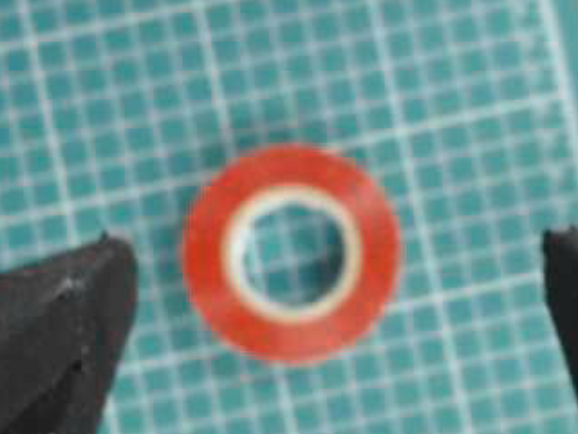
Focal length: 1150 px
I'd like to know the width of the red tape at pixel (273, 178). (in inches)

2.5 inches

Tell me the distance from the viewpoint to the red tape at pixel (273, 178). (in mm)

331 millimeters

